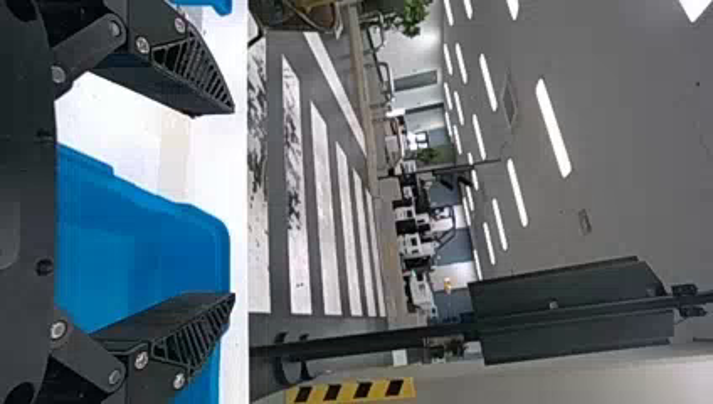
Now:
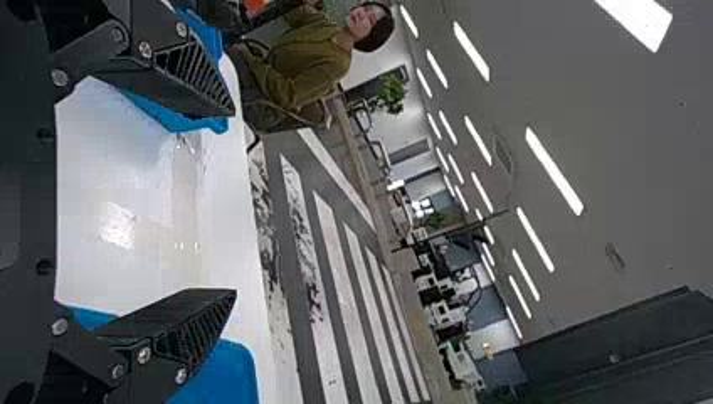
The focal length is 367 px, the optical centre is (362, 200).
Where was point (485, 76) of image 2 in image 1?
[512, 13]
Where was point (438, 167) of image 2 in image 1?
[441, 103]
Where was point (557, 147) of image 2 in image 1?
[564, 105]
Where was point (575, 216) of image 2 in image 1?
[561, 177]
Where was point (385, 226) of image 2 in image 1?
[377, 152]
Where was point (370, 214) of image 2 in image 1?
[364, 137]
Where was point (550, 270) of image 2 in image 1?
[524, 224]
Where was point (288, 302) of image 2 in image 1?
[269, 205]
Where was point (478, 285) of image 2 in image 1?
[453, 225]
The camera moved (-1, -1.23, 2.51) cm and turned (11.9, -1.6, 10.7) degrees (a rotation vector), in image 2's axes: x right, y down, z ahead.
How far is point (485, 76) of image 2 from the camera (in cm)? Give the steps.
In image 1: (512, 13)
Lens distortion: small
With the camera's turn undone = (512, 13) rotated by (-11.9, 1.6, -10.7) degrees = (483, 76)
Shift in x = 483 − 485 = -2 px, too small to triangulate
Depth ≈ 554.4 cm
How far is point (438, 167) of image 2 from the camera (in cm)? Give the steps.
In image 1: (441, 103)
Lens distortion: small
With the camera's turn undone = (441, 103) rotated by (-11.9, 1.6, -10.7) degrees = (437, 167)
Shift in x = 437 − 438 = -1 px, too small to triangulate
Depth ≈ 862.3 cm
